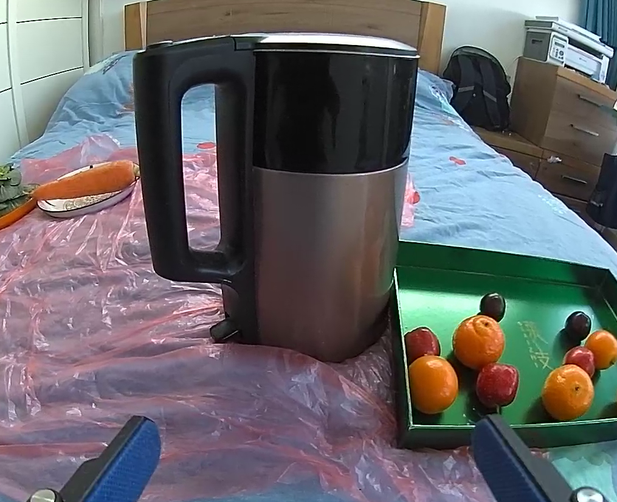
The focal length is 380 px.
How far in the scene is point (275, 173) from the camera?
0.22 metres

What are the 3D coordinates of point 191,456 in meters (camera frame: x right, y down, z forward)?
(-0.076, 0.127, 0.203)

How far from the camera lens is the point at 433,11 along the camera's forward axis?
57.20 inches

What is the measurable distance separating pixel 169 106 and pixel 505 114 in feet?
5.98

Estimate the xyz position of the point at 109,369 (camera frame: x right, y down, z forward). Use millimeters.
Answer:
(-159, 88, 255)

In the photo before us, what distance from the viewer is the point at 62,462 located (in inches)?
7.28

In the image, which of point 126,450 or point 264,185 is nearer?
point 126,450

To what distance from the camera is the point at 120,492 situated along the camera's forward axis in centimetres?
7.2

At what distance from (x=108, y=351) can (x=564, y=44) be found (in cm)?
202.4

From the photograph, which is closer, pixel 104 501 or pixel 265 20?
pixel 104 501

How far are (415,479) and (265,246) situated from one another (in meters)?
0.18

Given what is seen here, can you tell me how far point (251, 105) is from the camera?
7.84 inches

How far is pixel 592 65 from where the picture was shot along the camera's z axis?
129.3cm

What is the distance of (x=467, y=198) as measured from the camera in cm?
57.2

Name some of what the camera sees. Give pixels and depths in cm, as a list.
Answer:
- kettle (315, 193): 21.8 cm

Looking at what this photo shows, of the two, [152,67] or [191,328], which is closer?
[152,67]

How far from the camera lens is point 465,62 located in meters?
1.53

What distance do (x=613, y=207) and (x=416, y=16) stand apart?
126.0 centimetres
